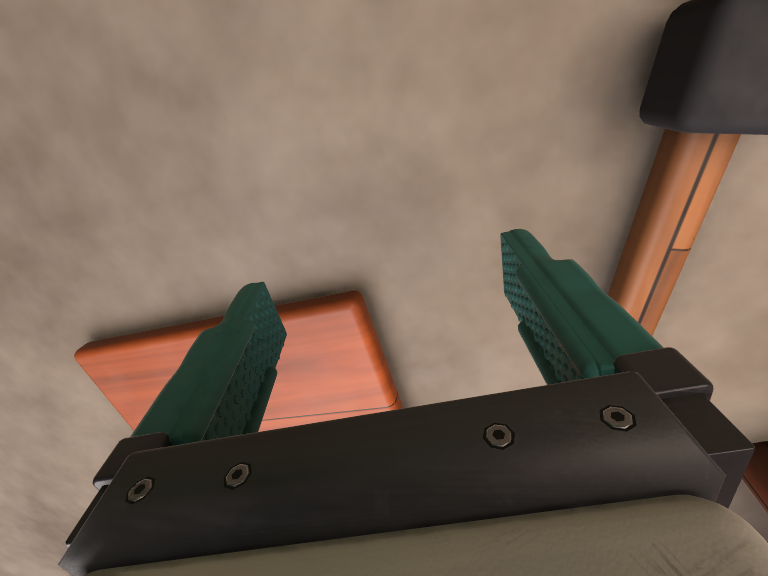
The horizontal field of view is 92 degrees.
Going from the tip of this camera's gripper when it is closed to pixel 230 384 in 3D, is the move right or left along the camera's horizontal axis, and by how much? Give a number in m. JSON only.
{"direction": "left", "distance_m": 0.047}

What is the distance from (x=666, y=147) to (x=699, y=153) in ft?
0.055

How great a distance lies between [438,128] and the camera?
0.238 m

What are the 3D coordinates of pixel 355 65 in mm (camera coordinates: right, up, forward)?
(-17, 136, 228)

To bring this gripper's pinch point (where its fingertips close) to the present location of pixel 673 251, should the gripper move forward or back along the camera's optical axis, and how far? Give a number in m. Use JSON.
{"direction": "forward", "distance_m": 0.072}

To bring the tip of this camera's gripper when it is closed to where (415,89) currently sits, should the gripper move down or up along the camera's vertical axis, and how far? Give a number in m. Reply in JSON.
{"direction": "up", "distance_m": 0.121}

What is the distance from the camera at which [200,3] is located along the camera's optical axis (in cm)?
22.4

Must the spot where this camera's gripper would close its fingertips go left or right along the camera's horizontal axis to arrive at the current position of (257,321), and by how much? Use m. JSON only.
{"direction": "left", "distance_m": 0.048}

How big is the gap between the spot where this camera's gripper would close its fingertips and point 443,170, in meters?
0.130

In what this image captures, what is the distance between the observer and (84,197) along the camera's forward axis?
0.986ft

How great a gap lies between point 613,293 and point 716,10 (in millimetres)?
161

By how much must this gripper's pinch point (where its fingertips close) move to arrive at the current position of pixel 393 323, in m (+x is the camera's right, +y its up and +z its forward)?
(0.007, -0.030, 0.162)

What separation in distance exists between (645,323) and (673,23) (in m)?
0.171

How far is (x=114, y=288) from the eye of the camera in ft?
1.123

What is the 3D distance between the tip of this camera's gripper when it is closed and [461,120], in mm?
140

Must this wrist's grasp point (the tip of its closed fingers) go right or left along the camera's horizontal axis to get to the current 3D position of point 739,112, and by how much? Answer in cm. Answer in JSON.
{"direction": "right", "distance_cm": 15.4}

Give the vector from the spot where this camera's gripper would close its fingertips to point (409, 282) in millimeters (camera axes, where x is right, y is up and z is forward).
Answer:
(19, 4, 141)

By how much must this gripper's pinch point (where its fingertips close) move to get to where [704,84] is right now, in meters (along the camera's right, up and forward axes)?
(0.137, 0.087, 0.006)

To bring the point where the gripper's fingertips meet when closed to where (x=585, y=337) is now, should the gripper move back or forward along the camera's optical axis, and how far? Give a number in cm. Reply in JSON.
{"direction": "back", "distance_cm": 6.8}

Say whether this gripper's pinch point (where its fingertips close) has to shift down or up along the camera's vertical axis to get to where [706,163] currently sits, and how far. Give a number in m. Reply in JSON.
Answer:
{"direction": "up", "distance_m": 0.067}
